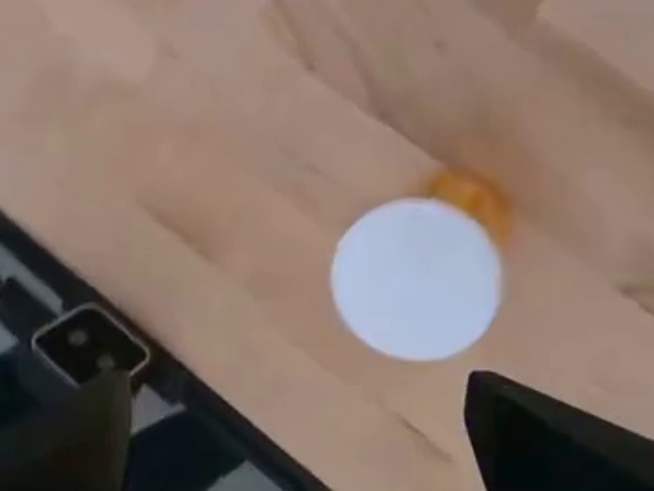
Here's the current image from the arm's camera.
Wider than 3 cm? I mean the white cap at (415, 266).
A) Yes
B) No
A
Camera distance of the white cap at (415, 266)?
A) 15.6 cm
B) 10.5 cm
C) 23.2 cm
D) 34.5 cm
A
